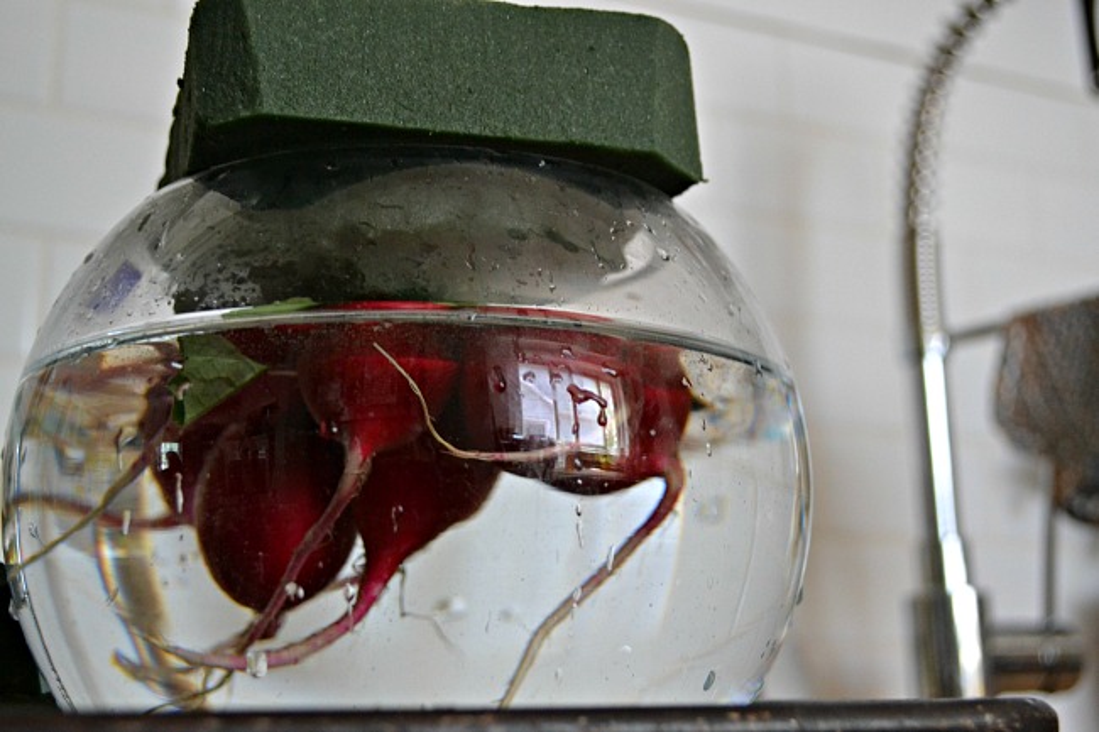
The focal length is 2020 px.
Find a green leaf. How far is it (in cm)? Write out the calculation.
Position in the image: (208, 376)
Opposite edges: (173, 416), (235, 347)
Size in pixels = √((235 - 173)² + (416 - 347)²) = 93 px
True size ≈ 3.6 cm
Distance = focal length · true size / size in pixels = 2020 · 3.6 / 93 = 78.2 cm
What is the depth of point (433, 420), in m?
0.764
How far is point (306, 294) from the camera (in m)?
0.794
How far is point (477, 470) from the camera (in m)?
0.762
